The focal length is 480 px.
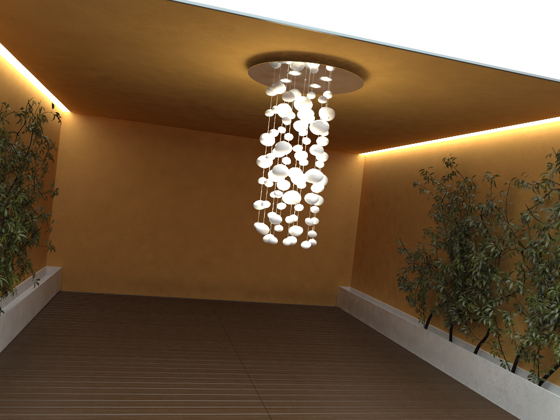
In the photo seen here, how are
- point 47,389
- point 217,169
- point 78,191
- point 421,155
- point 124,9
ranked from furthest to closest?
point 217,169, point 78,191, point 421,155, point 47,389, point 124,9

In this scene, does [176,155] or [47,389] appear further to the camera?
[176,155]

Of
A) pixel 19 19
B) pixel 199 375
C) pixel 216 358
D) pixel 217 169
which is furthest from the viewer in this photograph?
pixel 217 169

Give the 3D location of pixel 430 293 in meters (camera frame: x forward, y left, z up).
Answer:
(6.84, -2.13, -1.18)

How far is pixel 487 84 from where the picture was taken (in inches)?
157

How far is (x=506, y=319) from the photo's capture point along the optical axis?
4960 millimetres

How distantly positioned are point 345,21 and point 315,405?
10.9 feet

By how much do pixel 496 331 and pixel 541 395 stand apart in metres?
0.81

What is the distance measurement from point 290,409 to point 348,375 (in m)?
1.29

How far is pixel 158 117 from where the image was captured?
762 centimetres

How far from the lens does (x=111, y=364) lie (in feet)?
16.3

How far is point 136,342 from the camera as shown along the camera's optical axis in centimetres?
581

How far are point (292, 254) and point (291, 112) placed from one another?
5248 millimetres

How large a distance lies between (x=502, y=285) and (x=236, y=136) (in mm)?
5177

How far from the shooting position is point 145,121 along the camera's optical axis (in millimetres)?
8199

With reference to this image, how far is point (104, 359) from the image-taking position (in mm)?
5116

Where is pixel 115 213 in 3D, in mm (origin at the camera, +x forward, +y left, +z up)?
(8343, 2836, -52)

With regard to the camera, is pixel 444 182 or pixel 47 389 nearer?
pixel 47 389

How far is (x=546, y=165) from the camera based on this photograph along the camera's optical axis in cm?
507

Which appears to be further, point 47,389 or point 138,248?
point 138,248

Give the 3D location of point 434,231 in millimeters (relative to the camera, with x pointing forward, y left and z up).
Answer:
(6913, -2202, -308)

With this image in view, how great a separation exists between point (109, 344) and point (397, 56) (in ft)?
14.5

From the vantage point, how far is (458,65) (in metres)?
3.60
